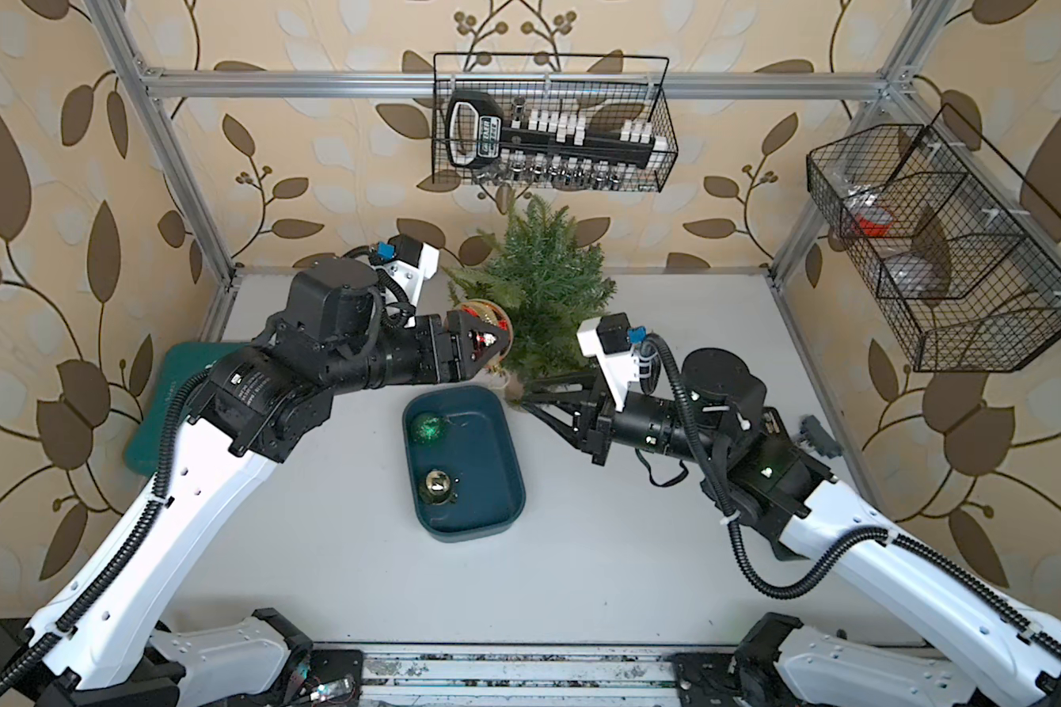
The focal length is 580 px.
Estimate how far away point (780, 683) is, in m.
0.641
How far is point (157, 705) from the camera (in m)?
0.432
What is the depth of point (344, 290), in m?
0.455
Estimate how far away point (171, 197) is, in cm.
108.6
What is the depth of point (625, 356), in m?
0.561
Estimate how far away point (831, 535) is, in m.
0.481
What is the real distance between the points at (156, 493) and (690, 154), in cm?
99.9
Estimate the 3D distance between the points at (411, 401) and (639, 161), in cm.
51.8
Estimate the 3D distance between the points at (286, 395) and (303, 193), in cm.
78.6
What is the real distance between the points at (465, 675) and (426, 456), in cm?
31.6
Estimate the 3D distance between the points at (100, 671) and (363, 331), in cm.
28.7
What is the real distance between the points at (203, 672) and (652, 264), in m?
1.073
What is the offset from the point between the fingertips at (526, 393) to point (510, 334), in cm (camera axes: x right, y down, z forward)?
-2.0, -6.6, -2.8
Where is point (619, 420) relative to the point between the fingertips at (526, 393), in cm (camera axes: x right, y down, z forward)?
8.8, 2.1, -6.2
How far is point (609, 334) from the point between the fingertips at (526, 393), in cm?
13.3
